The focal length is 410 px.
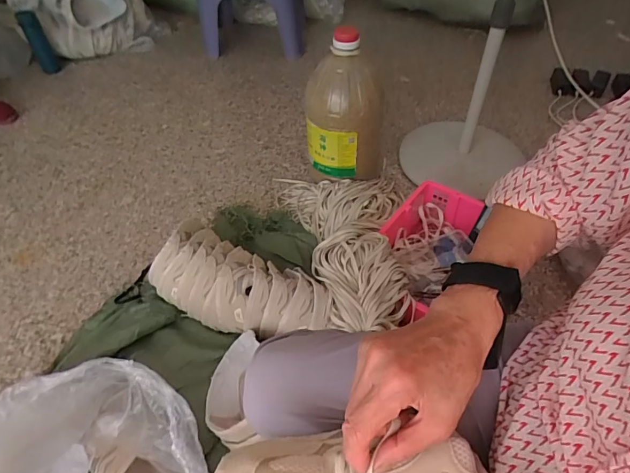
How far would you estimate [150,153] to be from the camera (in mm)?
1299

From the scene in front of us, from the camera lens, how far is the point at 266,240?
1047 mm

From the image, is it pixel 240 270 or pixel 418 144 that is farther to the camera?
pixel 418 144

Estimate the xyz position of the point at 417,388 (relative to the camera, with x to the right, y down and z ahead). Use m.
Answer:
(0.068, 0.100, 0.267)

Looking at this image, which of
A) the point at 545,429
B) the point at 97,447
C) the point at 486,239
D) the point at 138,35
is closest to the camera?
the point at 545,429

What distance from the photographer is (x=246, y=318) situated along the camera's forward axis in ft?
2.704

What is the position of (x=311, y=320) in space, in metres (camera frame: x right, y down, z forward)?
(-0.005, 0.164, 0.807)

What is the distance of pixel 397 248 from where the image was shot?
103.9 centimetres

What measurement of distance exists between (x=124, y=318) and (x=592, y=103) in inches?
78.94

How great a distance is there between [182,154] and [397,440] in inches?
46.59

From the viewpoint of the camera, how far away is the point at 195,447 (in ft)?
1.827

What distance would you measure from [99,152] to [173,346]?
73.6 centimetres

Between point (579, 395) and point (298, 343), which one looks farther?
point (298, 343)

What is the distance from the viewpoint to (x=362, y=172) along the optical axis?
1.255 meters

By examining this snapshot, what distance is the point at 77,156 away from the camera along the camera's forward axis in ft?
4.190

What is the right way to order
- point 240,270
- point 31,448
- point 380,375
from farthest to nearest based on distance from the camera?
point 240,270
point 31,448
point 380,375

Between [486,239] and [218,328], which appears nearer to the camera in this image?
[486,239]

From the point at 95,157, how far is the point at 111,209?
0.230m

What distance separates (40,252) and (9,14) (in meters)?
0.816

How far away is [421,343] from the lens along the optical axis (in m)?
0.295

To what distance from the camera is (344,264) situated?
2.776ft

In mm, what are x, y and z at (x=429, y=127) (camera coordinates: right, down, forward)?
(460, -435, 1633)

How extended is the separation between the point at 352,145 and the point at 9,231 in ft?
2.949
